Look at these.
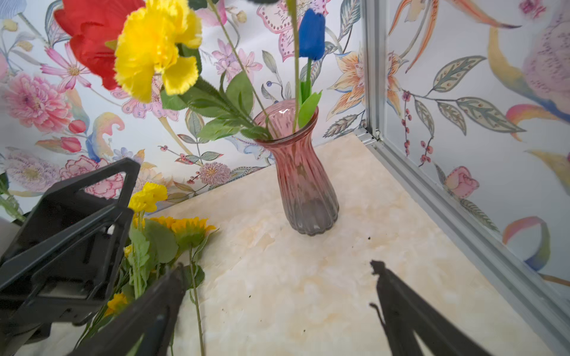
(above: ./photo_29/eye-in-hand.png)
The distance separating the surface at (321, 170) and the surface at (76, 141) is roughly fifty-six centimetres.
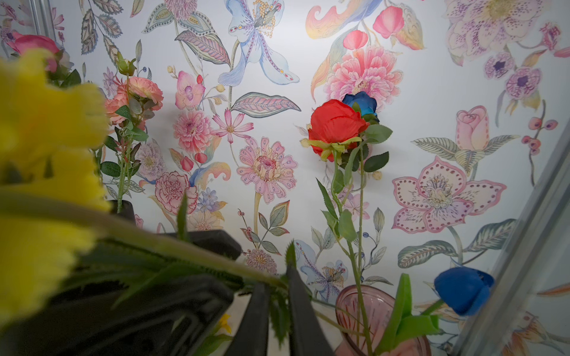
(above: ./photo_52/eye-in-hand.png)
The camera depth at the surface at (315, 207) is forty-six centimetres.
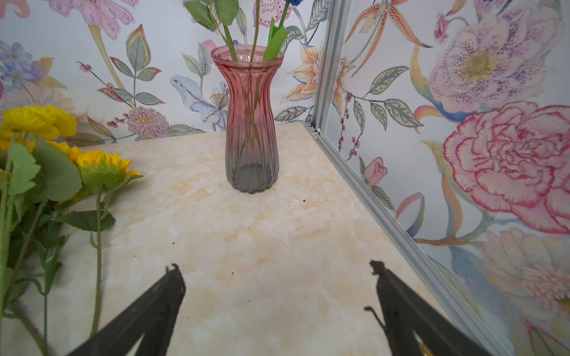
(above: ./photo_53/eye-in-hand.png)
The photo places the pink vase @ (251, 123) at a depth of thirty centimetres.
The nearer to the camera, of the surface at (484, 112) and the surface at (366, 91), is the surface at (484, 112).
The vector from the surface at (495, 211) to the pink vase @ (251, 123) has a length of thirty-four centimetres.
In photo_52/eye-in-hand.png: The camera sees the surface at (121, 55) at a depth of fifty-four centimetres.
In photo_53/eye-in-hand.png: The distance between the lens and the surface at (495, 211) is twenty-five centimetres.
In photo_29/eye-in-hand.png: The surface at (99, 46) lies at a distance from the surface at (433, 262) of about forty-five centimetres.
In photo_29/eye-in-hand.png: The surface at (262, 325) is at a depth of thirty centimetres.
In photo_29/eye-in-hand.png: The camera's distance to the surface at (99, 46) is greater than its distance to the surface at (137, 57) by four centimetres.
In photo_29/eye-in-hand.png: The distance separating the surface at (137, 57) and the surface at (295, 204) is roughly twenty-seven centimetres.
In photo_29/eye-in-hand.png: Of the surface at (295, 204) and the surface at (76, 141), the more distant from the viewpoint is the surface at (76, 141).
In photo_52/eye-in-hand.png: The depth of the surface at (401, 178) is thirty-nine centimetres.
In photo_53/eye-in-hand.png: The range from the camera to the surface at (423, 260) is thirty-four centimetres.
